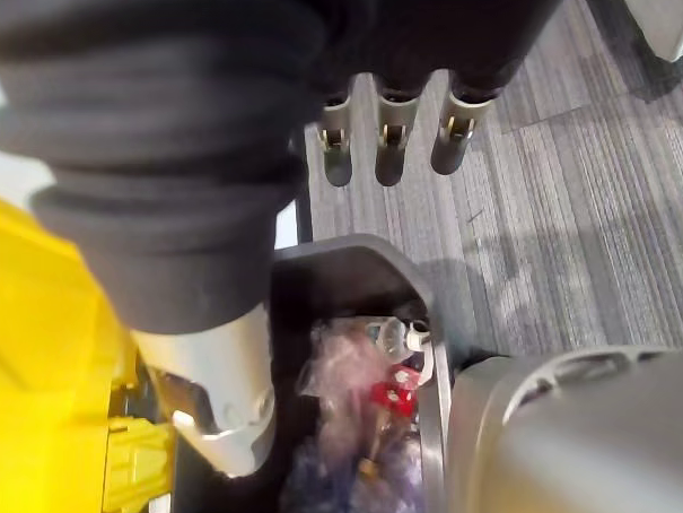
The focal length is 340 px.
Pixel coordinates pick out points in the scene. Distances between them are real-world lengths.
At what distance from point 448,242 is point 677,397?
1.689ft

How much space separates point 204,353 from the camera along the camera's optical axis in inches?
2.18

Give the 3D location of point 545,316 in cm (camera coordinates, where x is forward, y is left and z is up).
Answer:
(55.2, -33.0, -9.8)

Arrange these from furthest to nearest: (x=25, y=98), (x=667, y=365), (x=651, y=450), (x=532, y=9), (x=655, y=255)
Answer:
(x=655, y=255) → (x=667, y=365) → (x=651, y=450) → (x=532, y=9) → (x=25, y=98)

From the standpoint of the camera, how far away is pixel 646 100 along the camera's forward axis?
1.883 ft

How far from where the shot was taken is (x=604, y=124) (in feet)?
1.944

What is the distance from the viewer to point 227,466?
0.072m

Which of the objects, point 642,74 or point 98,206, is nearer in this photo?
point 98,206

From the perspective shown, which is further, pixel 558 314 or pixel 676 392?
pixel 558 314

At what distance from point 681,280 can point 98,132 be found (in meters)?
0.690

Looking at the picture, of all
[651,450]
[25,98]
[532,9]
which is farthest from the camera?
[651,450]

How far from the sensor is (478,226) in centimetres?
64.0

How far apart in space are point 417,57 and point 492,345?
0.592 meters

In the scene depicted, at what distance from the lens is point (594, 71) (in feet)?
2.043

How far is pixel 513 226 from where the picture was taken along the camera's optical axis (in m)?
0.613

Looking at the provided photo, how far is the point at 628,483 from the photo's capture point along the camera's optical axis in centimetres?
12.4

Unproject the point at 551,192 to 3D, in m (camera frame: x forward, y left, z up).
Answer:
(0.601, -0.365, 0.111)

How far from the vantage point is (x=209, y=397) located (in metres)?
0.060

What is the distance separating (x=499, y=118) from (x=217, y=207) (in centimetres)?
76.0

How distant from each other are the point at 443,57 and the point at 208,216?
0.053m

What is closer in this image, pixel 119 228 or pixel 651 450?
pixel 119 228

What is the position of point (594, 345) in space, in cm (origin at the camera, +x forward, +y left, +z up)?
(51.5, -38.2, -13.4)

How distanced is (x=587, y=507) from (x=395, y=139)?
170mm
